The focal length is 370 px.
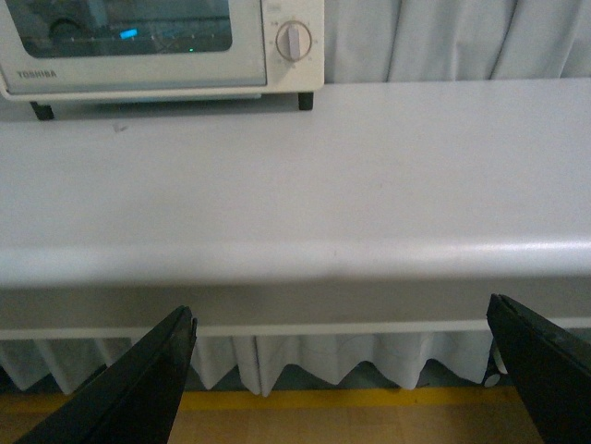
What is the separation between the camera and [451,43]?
499mm

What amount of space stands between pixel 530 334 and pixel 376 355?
0.828 meters

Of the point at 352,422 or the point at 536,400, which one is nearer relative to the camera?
the point at 536,400

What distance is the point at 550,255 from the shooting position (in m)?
0.233

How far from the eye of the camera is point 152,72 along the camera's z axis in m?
0.423

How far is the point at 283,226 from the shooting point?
260 mm

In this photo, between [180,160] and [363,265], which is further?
[180,160]

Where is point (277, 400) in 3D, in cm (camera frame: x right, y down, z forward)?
(-4.7, 45.0, 94.5)

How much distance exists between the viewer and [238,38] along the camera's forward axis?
404 mm

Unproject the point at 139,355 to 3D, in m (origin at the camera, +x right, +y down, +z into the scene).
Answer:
(-0.033, 0.027, 0.077)

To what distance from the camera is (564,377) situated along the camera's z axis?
0.074 metres

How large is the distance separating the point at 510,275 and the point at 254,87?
13.14 inches

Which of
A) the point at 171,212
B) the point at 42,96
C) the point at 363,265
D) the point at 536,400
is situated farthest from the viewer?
the point at 42,96

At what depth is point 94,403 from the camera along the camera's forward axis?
0.065 metres

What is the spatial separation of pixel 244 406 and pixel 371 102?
2.622ft

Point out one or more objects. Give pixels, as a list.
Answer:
- oven [158, 47]

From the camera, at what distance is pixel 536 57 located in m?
0.533
